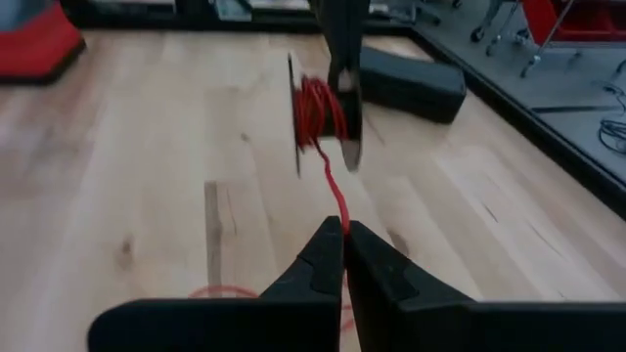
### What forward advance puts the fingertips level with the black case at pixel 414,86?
10.7 inches from the fingertips.

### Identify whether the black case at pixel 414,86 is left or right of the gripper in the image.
Right.

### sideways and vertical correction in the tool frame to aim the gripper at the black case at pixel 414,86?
Shift 3.9 inches to the right and 1.1 inches up.

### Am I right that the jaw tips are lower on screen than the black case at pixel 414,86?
Yes.

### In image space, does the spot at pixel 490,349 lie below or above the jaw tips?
In the photo, the spot at pixel 490,349 is below the jaw tips.

